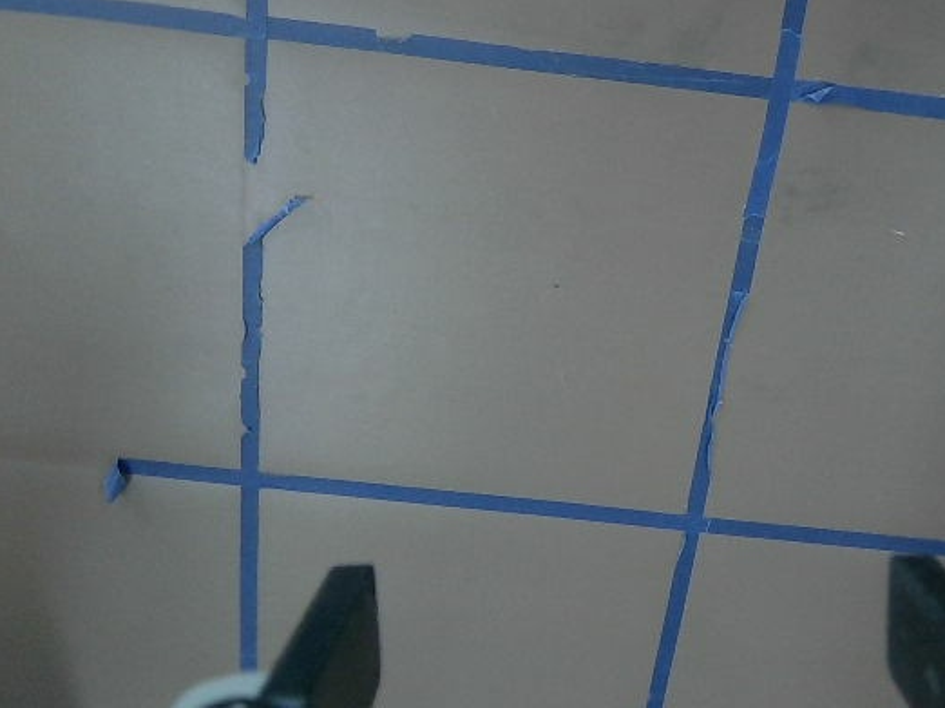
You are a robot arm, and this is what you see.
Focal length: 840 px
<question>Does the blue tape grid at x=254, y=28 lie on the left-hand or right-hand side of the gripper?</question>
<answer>left</answer>
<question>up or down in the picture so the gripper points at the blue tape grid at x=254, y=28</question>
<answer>up</answer>
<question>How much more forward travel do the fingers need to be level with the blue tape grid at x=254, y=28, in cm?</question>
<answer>23.4 centimetres</answer>
